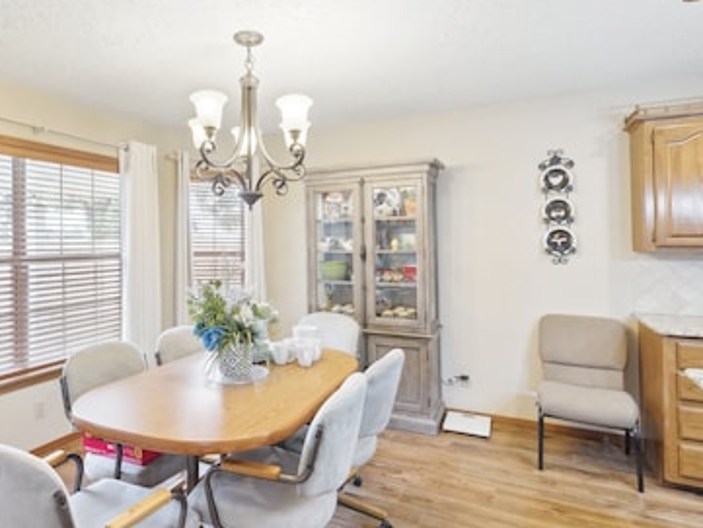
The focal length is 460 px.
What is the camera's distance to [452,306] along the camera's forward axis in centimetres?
386

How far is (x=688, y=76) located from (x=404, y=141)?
188 centimetres

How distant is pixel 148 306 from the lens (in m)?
3.46

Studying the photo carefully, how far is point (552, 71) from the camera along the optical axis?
301cm

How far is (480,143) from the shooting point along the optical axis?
12.3ft

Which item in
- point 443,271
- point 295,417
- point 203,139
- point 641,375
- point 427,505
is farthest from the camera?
point 443,271

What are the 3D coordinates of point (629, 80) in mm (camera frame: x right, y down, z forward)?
(1815, -1224, 3306)

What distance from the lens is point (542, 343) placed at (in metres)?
3.47

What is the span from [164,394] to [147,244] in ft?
6.20

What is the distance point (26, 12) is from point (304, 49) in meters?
1.32

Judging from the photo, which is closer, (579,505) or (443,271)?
(579,505)

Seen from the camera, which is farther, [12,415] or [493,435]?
[493,435]

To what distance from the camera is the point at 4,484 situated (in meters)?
1.10

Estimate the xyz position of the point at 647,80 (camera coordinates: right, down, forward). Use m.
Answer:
(1.94, -1.23, 3.33)

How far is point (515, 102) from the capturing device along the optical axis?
12.0ft

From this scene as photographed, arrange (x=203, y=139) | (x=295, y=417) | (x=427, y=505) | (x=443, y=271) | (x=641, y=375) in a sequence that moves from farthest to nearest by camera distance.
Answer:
1. (x=443, y=271)
2. (x=641, y=375)
3. (x=427, y=505)
4. (x=203, y=139)
5. (x=295, y=417)

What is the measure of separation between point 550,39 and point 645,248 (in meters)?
1.50

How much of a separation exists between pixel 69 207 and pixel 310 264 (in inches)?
74.9

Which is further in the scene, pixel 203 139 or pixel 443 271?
pixel 443 271

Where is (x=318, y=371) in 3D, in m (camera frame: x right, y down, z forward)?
(-0.20, 0.56, 2.37)

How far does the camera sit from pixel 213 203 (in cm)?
408

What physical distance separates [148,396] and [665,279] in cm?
337

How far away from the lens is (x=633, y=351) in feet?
11.3
